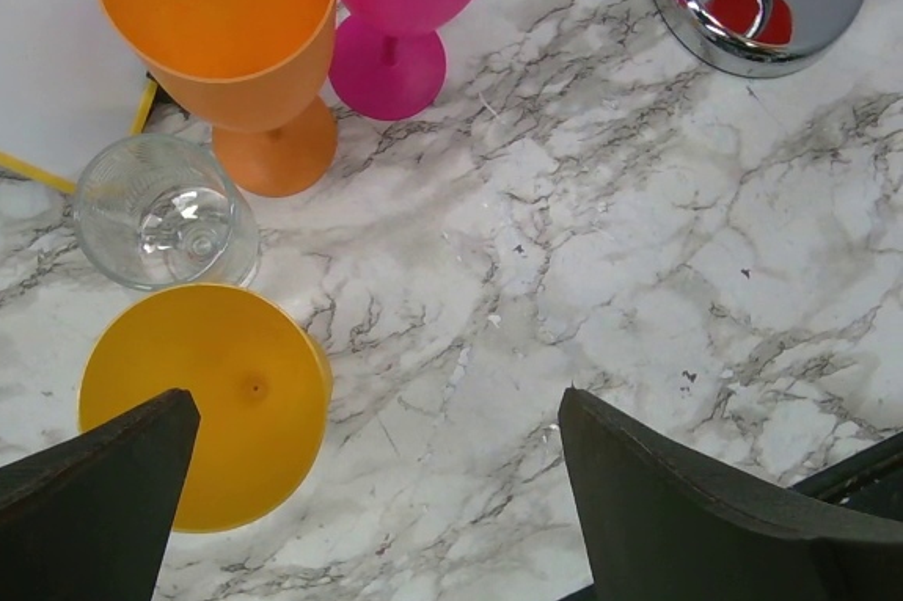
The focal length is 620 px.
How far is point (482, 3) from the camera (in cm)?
39.6
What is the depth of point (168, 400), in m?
0.14
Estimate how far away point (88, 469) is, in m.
0.10
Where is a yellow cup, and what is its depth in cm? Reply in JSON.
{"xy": [217, 341], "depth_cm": 24.3}
